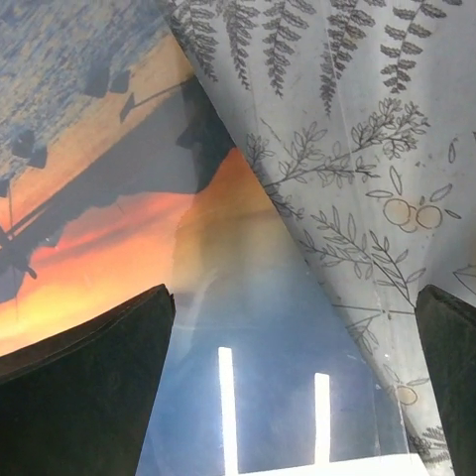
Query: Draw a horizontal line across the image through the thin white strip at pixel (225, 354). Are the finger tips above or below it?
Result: above
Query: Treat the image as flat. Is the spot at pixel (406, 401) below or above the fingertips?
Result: below
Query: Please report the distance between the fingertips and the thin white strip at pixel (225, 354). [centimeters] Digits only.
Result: 6.5
